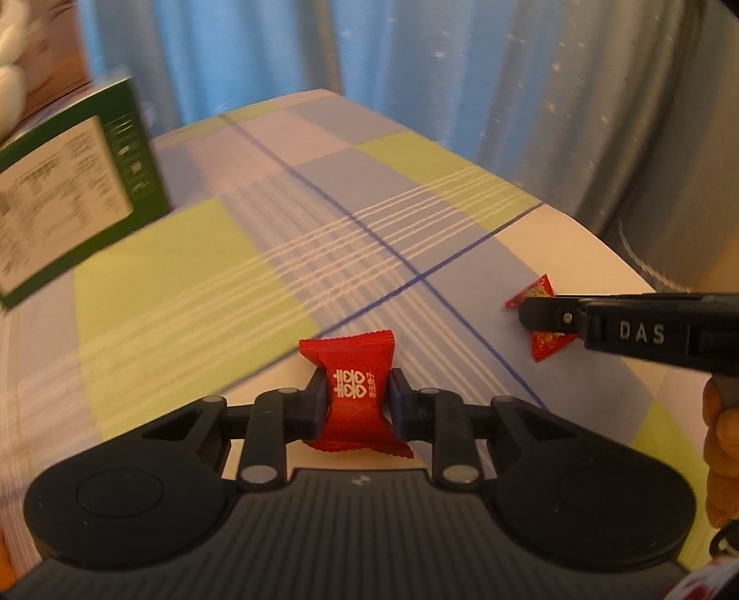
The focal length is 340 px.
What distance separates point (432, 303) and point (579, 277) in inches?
4.98

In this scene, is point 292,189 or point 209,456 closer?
point 209,456

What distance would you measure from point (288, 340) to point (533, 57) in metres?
0.82

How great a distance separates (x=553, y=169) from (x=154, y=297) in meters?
1.00

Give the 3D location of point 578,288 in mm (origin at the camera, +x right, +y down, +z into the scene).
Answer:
(163, -3, 220)

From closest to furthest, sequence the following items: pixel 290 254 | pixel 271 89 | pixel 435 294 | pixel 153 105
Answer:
1. pixel 435 294
2. pixel 290 254
3. pixel 153 105
4. pixel 271 89

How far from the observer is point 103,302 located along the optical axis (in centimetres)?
20.2

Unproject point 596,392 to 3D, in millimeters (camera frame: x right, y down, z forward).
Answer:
(144, 61, 168)

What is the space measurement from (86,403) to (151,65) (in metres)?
0.45

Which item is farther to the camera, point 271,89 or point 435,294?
point 271,89

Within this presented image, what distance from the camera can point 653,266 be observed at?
80.1 cm

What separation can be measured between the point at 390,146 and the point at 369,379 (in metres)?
0.28

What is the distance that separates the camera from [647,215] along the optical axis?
79.5 centimetres

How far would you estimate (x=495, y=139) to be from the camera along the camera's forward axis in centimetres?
76.8

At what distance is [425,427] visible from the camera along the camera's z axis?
0.316 feet

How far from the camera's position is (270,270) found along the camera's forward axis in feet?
0.74

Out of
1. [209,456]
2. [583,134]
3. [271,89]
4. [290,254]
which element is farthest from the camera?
[583,134]

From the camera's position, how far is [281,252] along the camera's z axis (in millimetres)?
235

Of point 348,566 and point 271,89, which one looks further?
point 271,89

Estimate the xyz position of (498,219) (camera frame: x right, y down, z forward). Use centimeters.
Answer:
(11.4, -6.0, 26.5)

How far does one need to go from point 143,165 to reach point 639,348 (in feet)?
1.07

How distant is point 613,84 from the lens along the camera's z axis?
57.0 centimetres

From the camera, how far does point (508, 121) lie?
724 millimetres
